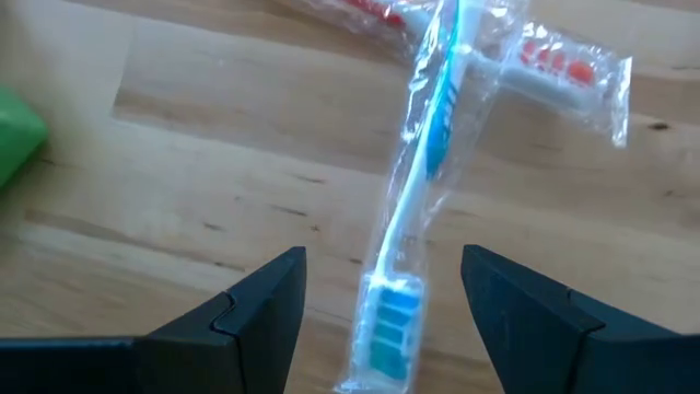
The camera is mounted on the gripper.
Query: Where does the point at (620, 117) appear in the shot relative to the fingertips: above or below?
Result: Above.
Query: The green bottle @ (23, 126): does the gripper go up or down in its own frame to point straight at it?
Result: Up.
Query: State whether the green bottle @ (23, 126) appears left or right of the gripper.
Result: Left.
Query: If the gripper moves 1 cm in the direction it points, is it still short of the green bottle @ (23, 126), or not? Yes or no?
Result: yes
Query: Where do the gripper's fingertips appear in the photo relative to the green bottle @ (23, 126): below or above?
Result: Below.
